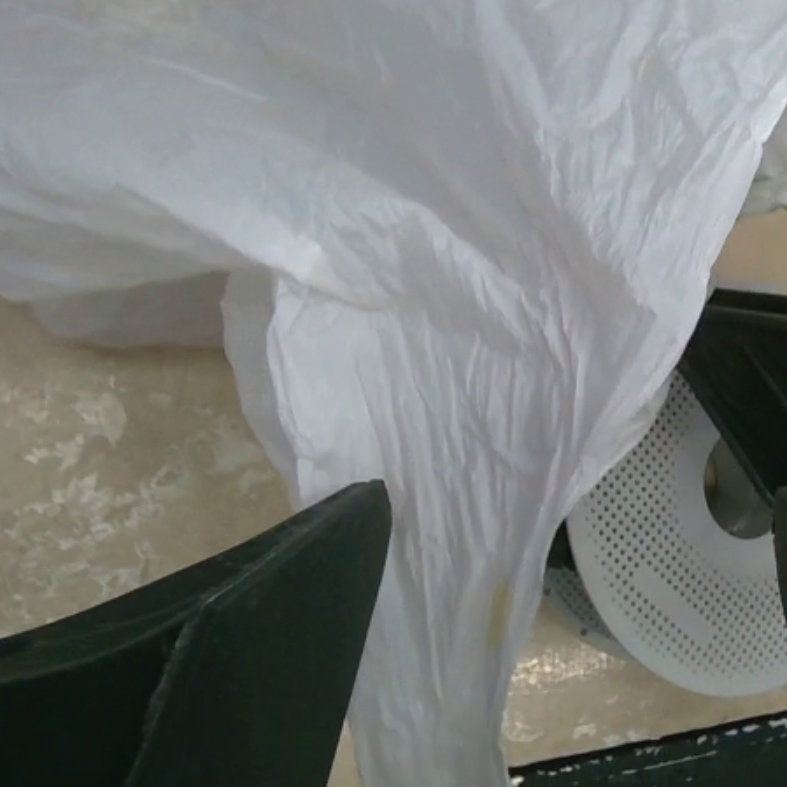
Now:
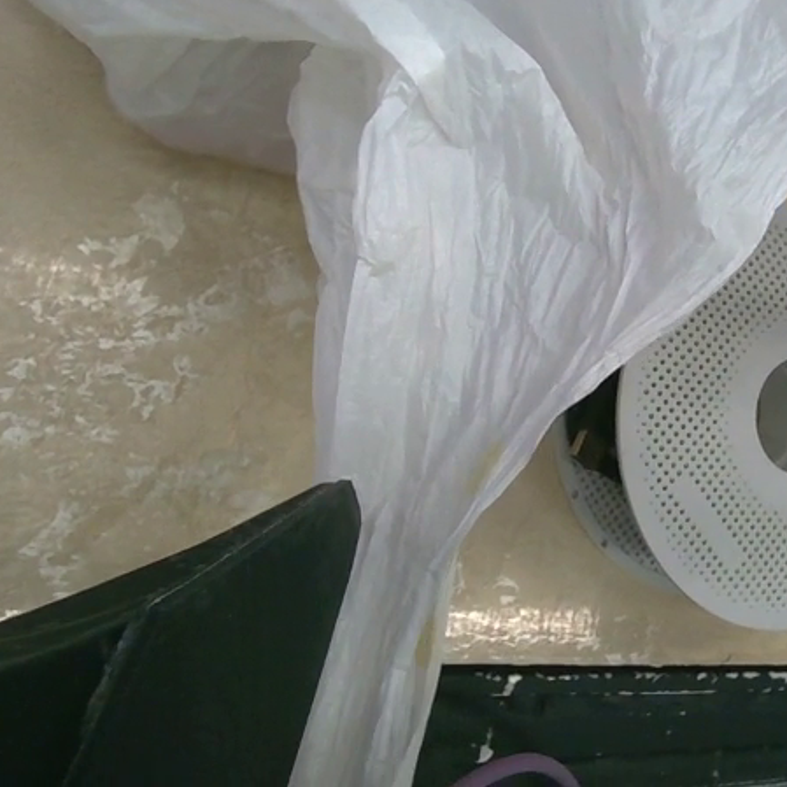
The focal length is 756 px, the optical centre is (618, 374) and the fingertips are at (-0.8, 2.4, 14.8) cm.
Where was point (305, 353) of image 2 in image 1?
[264, 511]
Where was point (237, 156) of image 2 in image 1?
[168, 343]
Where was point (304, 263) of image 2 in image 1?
[248, 427]
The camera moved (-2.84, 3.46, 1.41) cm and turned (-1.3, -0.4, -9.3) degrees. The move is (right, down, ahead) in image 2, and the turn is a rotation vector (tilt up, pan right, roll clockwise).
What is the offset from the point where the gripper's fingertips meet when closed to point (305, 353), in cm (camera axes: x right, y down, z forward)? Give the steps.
Match in image 1: (264, 511)
Lens distortion: small
Without the rotation = (264, 511) rotated by (1.3, 0.4, 9.3) degrees = (255, 435)
Shift in y = 435 - 353 = 82 px
Pixels from centre = 435 - 374 = 61 px
Depth = (focal length * move down - pixels from centre * move ahead) / shift = (756 * 3.46 - 61 * 1.41) / 82 = (2615.76 - 86.01) / 82 = 2529.75 / 82 = 30.9 cm
Right of the camera = (x - centre x) * depth / focal length = (305 - 618) * 30.9 / 756 = -12.8 cm
Down from the camera = (y - centre y) * depth / focal length = (353 - 374) * 30.9 / 756 = -0.9 cm
From the fingertips = (right, down, depth) - fingertips = (-12.8, -0.9, 30.9) - (-0.8, 2.4, 14.8) = (-12.0, -3.3, 16.1) cm
Would closing now pinch that exact spot? no
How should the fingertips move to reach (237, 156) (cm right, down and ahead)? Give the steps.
Match in image 1: (168, 343)
Lens distortion: small
Without the rotation = (168, 343) rotated by (1.3, 0.4, 9.3) degrees = (186, 254)
Shift in y = 254 - 156 = 98 px
Pixels from centre = 254 - 374 = -120 px
Depth = (focal length * move down - pixels from centre * move ahead) / shift = (756 * 3.46 - (-120) * 1.41) / 98 = (2615.76 - (-169.2)) / 98 = 2784.96 / 98 = 28.4 cm
Right of the camera ~ -14.4 cm
Down from the camera ~ -8.3 cm
From the fingertips = (right, down, depth) - fingertips = (-14.4, -8.3, 28.4) - (-0.8, 2.4, 14.8) = (-13.6, -10.7, 13.6) cm
Would closing now pinch that exact spot? no
